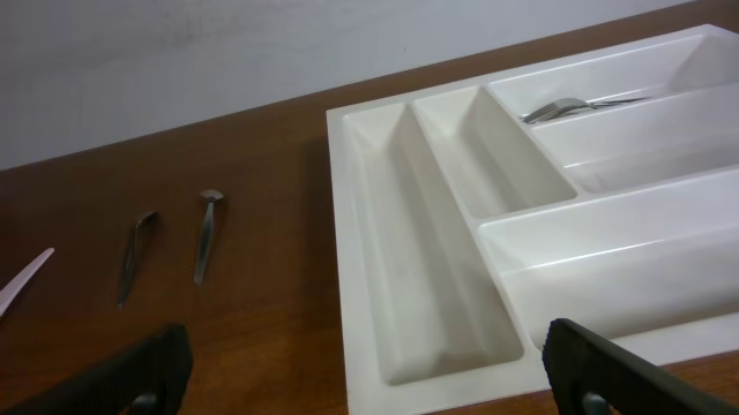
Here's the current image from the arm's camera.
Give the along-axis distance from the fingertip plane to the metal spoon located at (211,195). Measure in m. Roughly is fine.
That'd be 0.32 m.

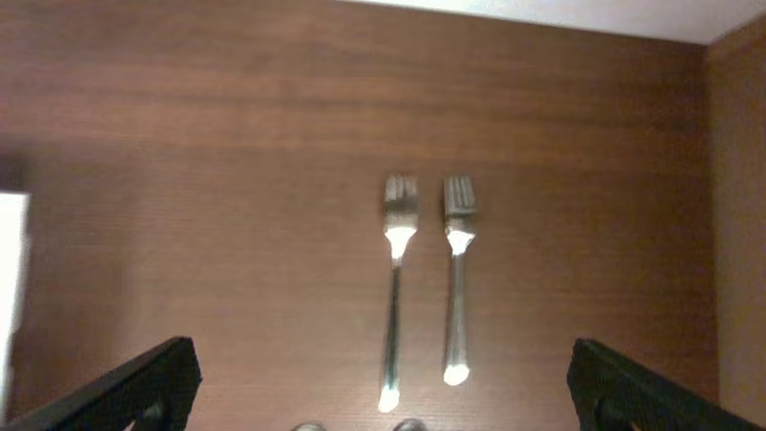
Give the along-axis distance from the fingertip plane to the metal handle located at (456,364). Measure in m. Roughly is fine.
That'd be 0.19 m.

